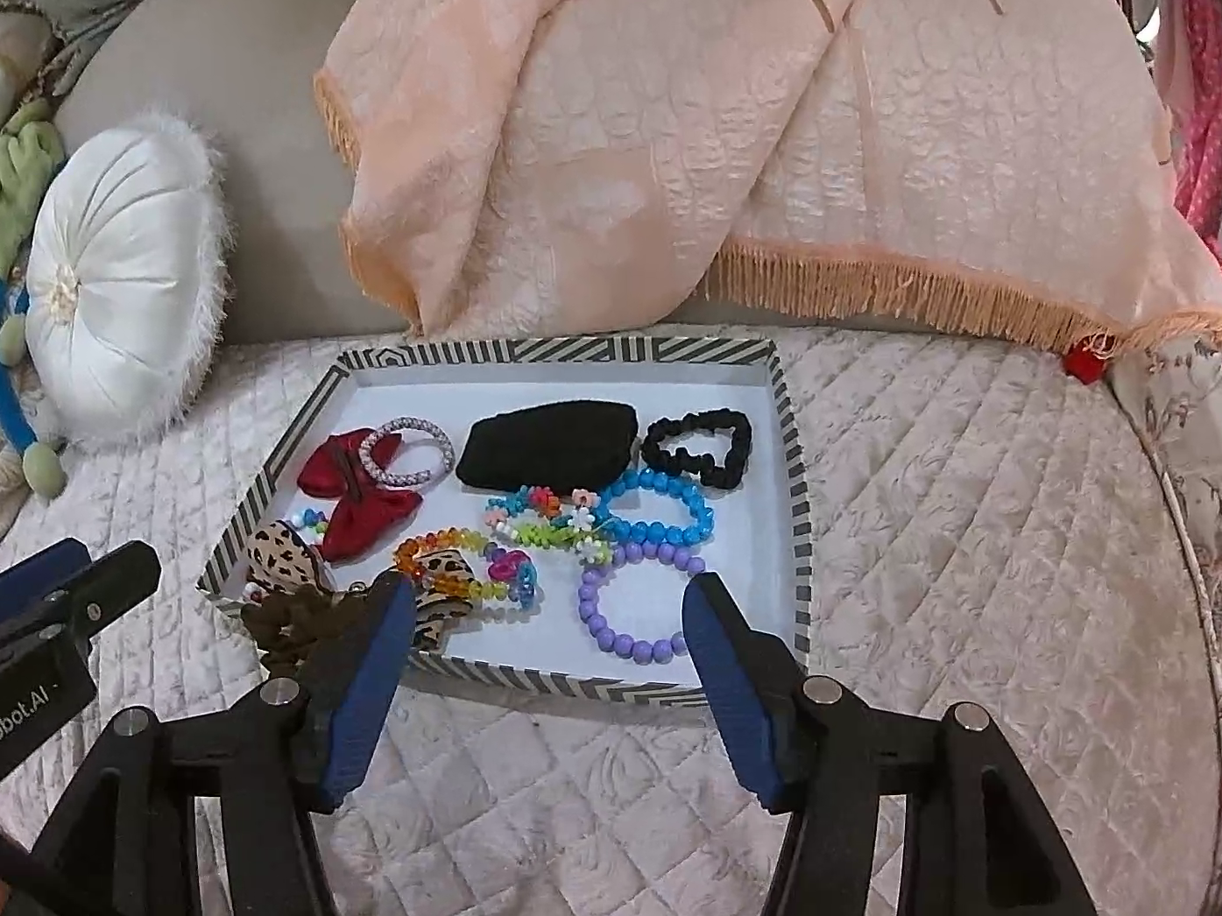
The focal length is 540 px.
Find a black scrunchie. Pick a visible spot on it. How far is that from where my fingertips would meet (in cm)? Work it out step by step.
Where the fingertips would meet: pixel (544, 594), depth ~ 12.9 cm
Black scrunchie: pixel (713, 475), depth ~ 29.4 cm
Ahead = object depth - fingertip depth = 29.4 - 12.9 = 16.5 cm
Right of the fingertips ~ 9.6 cm
Down from the fingertips ~ -2.0 cm
Total distance = sqrt(ahead**2 + right**2 + down**2) = sqrt(16.5**2 + 9.6**2 + (-2.0)**2) = 19.2 cm
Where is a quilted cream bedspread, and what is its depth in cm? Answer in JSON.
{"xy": [976, 609], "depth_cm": 20.4}
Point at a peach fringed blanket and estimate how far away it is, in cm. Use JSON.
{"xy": [806, 72], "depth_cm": 25.8}
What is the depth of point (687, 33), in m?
0.286
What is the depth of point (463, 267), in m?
0.427
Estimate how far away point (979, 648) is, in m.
0.190
